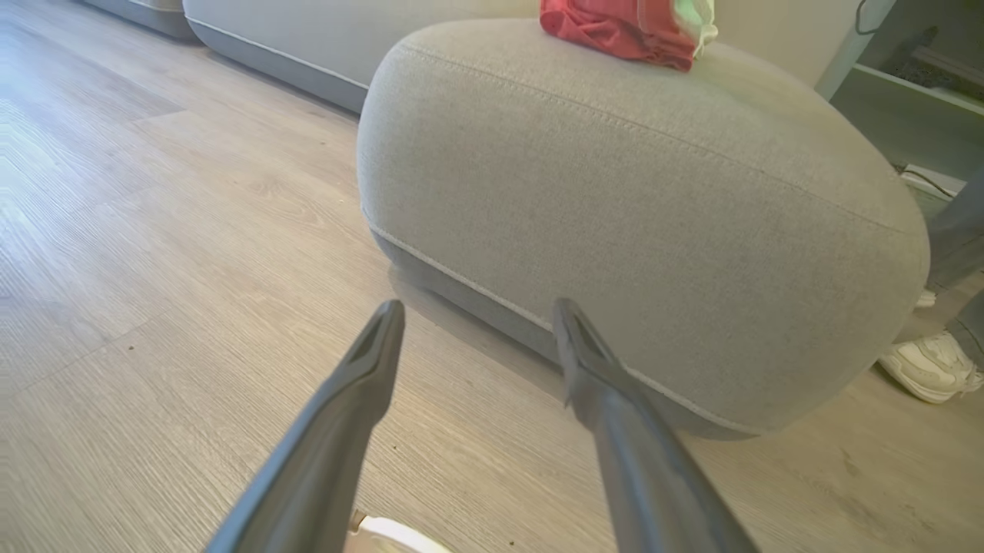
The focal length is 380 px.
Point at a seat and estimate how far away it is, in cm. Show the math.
Position in the image: (653, 231)
Endpoints: (380, 64), (895, 335)
Apparent size = sqrt((895 - 380)^2 + (335 - 64)^2) = 582 px
Actual size ≈ 53.2 cm
Distance = focal length * actual size / apparent size = 380 * 53.2 / 582 = 34.7 cm
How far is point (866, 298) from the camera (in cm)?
27.1
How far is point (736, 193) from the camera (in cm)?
28.2
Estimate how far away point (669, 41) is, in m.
0.34
